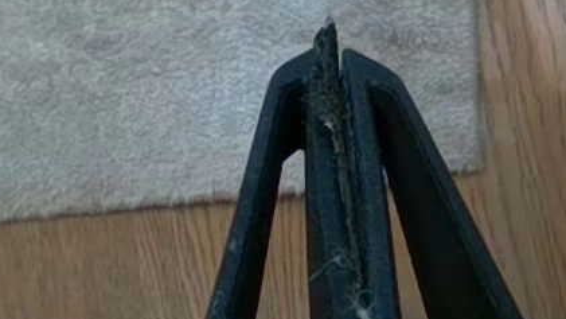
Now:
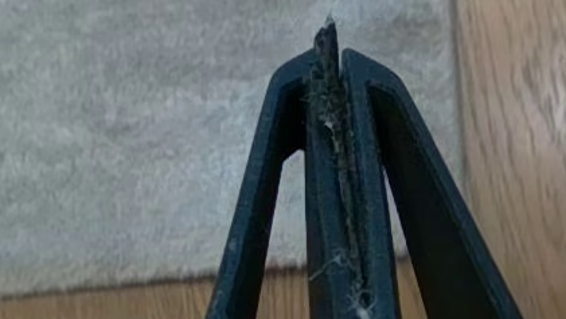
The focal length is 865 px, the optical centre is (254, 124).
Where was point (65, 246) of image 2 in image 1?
[44, 172]
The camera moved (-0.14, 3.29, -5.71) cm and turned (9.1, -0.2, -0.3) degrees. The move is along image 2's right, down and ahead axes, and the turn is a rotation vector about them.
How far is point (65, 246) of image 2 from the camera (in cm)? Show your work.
Same point in image 1: (44, 172)
Lens distortion: small
Without the rotation = (44, 172) rotated by (-9.1, 0.2, 0.3) degrees = (42, 311)
Shift in y = 311 − 246 = 65 px
Pixels from centre = 311 − 124 = 187 px
Depth = (focal length × move down − pixels from centre × move ahead) / shift = (865 × 3.29 − 187 × (-5.71)) / 65 = (2845.85 − (-1067.77)) / 65 = 3913.62 / 65 = 60.2 cm
